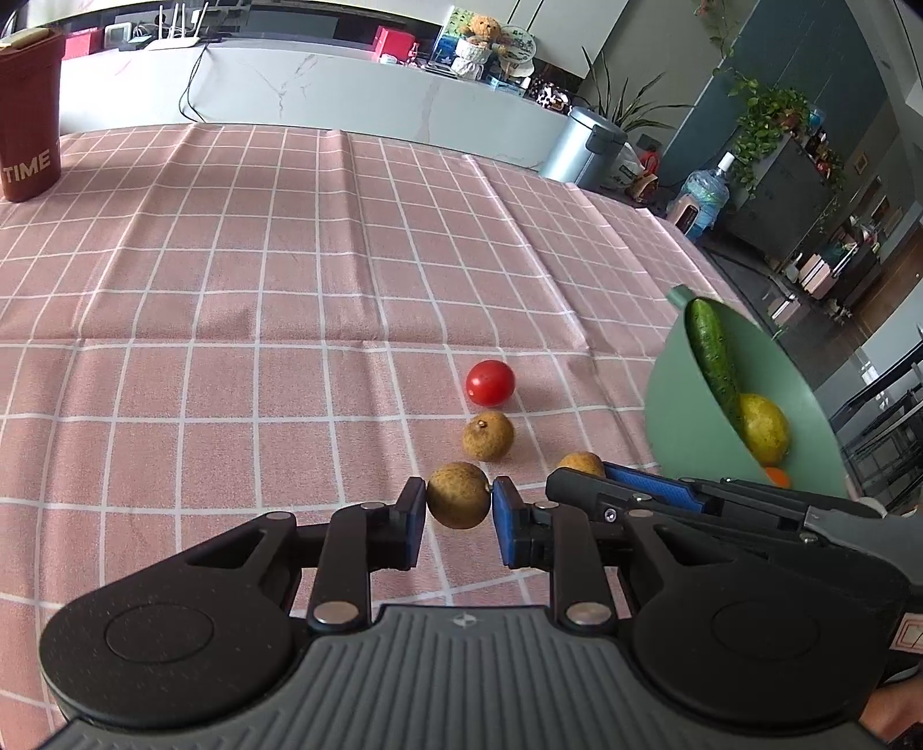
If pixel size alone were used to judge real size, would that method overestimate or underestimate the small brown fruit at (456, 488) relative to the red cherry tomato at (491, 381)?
overestimate

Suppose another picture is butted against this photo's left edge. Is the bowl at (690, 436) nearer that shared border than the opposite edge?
no

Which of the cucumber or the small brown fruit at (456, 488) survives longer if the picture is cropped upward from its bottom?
the cucumber

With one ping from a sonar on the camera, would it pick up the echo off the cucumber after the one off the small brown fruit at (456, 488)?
yes

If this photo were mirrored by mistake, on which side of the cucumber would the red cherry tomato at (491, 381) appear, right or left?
right

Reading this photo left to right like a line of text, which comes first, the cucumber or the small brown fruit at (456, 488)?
the small brown fruit

